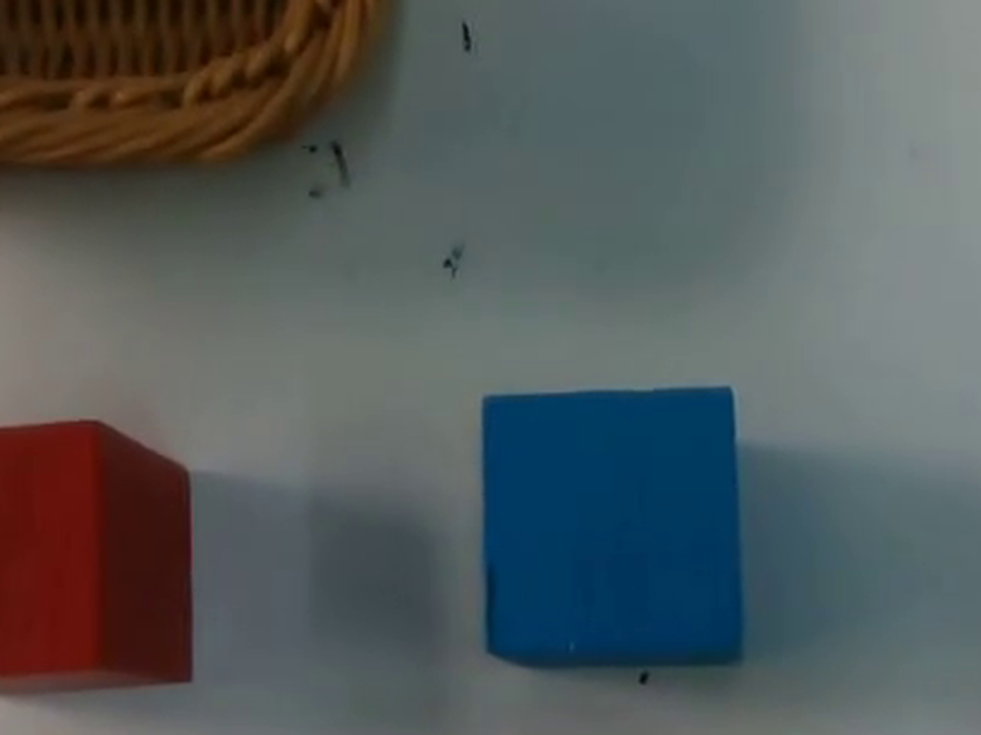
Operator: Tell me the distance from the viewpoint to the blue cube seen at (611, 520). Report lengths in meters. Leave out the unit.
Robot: 0.278
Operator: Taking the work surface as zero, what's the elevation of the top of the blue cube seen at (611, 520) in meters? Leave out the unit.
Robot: 0.051
